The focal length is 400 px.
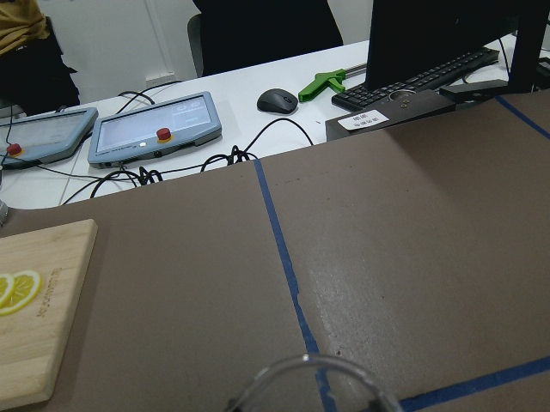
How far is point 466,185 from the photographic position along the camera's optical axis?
19.48 inches

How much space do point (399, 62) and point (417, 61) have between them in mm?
44

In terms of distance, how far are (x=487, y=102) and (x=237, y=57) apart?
2.950ft

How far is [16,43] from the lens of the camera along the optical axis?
135.1 cm

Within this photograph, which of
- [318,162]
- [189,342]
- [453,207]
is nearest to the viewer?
[189,342]

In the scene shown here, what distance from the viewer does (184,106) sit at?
0.98 metres

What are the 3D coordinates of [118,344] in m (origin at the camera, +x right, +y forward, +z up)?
(-0.154, 0.388, -0.137)

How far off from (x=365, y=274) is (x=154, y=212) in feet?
0.98

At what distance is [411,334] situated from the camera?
1.156 feet

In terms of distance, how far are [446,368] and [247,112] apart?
2.523 feet

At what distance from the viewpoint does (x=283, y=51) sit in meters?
1.33

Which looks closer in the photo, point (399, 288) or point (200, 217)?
point (399, 288)

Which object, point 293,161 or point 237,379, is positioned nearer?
point 237,379

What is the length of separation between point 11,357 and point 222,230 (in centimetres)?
24.7

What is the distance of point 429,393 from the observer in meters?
0.31

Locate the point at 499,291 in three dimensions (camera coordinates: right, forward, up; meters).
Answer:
(0.210, 0.372, -0.082)

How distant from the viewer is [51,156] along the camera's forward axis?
2.966 ft

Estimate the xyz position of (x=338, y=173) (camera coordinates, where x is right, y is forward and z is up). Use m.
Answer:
(0.086, 0.552, 0.043)

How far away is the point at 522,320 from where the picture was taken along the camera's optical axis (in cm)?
34.7

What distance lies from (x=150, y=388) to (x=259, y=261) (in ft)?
0.55

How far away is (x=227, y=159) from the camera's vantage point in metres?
0.70

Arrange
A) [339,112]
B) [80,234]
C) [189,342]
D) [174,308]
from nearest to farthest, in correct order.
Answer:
[189,342] < [174,308] < [80,234] < [339,112]

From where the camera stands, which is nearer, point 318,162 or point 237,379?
point 237,379
